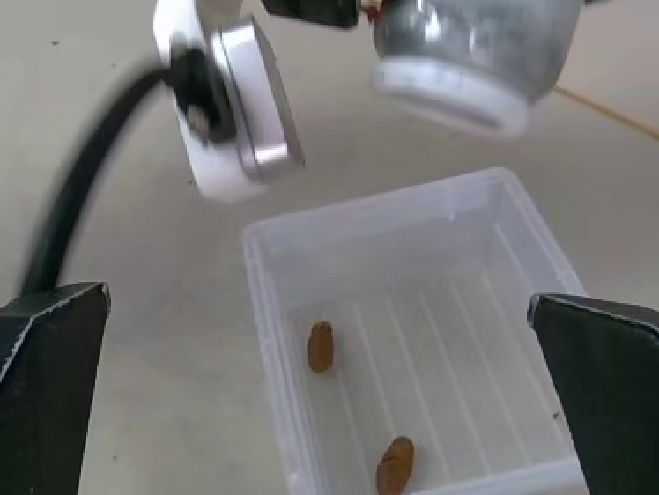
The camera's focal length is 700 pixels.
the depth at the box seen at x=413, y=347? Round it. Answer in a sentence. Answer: From the look of it, the box seen at x=413, y=347 is 26 centimetres from the camera.
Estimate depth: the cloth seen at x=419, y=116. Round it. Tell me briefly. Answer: I can't see the cloth here.
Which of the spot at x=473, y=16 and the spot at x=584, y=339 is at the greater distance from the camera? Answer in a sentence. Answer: Comparing the spot at x=473, y=16 with the spot at x=584, y=339, the object at greater depth is the spot at x=473, y=16.
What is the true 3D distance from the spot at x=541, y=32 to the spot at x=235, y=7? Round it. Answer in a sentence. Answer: The real-world distance between the spot at x=541, y=32 and the spot at x=235, y=7 is approximately 8 centimetres.
